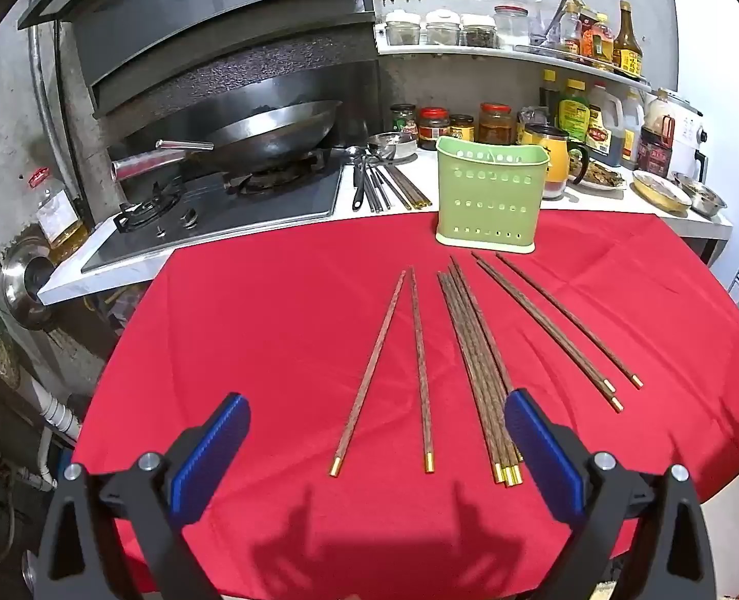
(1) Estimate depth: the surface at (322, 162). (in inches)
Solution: 26.1 inches.
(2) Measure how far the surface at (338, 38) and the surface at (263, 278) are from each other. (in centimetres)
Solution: 67.1 centimetres.
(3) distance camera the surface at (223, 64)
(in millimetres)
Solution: 616 millimetres.
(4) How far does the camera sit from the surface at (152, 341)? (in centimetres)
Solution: 34.7 centimetres.
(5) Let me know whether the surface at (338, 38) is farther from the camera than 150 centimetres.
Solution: No.
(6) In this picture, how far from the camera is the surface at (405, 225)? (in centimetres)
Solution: 46.6 centimetres.
